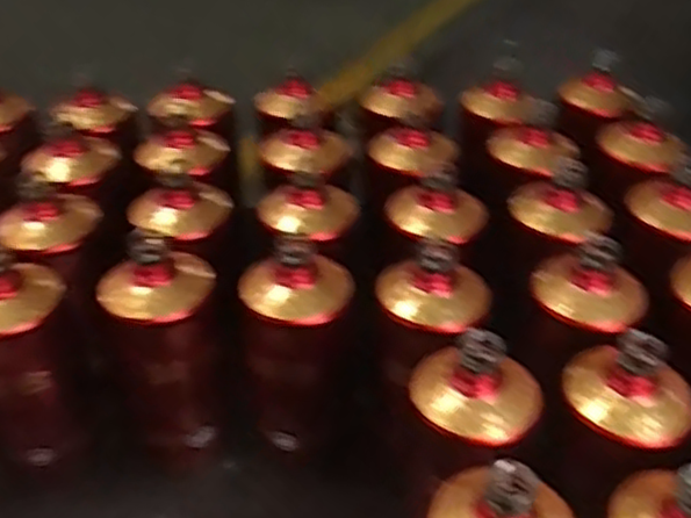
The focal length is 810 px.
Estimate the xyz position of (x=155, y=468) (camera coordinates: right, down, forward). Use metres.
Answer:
(-0.151, 0.167, 0.646)

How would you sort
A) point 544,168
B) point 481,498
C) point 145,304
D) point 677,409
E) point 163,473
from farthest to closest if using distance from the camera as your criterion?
1. point 544,168
2. point 163,473
3. point 145,304
4. point 677,409
5. point 481,498

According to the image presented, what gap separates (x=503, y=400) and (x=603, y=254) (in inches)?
5.63

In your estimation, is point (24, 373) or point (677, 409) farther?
point (24, 373)

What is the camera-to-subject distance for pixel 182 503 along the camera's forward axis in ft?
2.151

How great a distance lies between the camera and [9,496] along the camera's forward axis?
0.624m

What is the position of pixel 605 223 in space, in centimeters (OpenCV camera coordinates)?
(20.6, -2.8, 63.3)

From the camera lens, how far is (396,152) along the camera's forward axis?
0.714 m

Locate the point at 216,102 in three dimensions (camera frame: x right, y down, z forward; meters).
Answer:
(-0.125, -0.152, 0.788)

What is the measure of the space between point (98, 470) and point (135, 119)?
0.336 metres

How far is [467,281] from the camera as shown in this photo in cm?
57.3

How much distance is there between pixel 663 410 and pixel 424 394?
0.467 ft

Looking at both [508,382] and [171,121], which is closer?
[508,382]

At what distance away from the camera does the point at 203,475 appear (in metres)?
0.655

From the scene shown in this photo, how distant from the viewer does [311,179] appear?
645 mm

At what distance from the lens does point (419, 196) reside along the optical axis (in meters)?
0.657

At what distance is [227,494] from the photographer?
66.2cm

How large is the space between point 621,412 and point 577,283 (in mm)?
111

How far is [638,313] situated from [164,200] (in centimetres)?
37.5

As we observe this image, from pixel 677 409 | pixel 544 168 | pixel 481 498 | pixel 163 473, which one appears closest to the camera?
pixel 481 498

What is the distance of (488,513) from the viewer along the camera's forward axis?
0.417 meters

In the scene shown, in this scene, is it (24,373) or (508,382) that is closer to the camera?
(508,382)

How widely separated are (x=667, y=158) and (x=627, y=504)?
1.316 feet
